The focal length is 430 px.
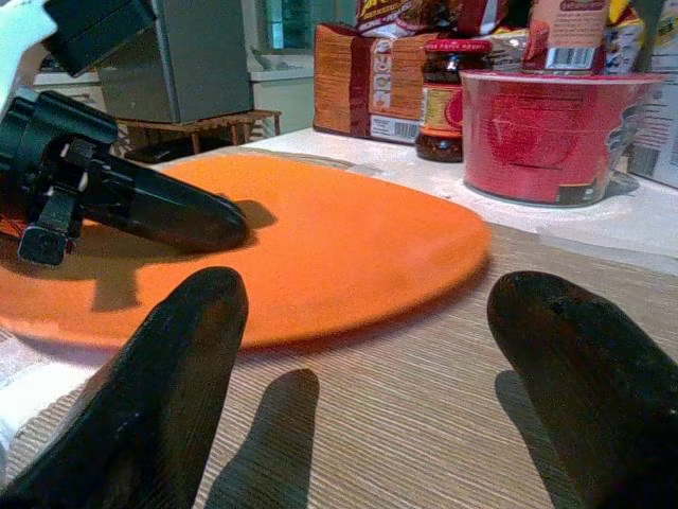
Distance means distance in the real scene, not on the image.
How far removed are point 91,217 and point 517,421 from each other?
0.607 ft

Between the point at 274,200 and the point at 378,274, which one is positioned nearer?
the point at 378,274

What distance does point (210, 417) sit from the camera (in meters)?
0.080

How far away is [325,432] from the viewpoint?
0.375 feet

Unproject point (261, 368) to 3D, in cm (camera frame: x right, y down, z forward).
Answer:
(-2.4, 3.7, 13.6)

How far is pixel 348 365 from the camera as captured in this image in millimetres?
138

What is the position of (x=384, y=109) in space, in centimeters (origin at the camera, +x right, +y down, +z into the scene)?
(5.3, -16.0, 48.3)

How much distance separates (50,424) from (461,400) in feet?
0.382

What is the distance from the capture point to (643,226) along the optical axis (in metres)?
0.264

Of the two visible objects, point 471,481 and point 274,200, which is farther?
point 274,200

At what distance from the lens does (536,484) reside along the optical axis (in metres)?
0.101

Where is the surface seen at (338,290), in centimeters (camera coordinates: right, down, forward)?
(0.1, 1.6, 17.4)

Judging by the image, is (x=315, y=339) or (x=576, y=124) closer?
(x=315, y=339)

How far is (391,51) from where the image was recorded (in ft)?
1.477

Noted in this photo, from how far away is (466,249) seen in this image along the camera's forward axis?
0.198 metres

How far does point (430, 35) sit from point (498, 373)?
1.302 ft

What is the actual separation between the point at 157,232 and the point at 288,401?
120 millimetres

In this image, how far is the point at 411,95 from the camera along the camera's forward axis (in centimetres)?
46.0

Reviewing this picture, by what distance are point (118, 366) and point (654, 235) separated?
28.7 cm

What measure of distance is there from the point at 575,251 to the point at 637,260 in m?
0.028

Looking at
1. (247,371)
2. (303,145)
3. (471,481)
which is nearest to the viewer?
(471,481)

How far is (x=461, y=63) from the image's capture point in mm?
379

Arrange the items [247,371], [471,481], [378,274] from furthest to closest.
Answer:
[378,274] → [247,371] → [471,481]
